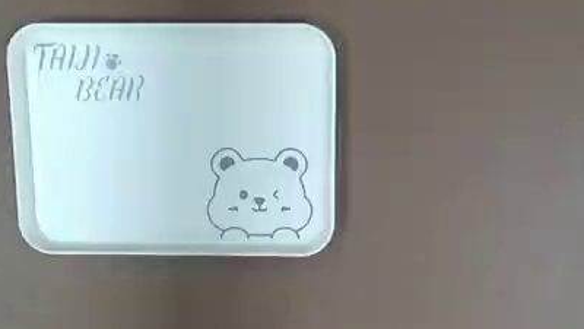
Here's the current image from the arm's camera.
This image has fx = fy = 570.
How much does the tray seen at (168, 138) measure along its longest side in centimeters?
31.2 centimetres

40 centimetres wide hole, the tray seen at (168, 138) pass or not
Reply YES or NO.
YES

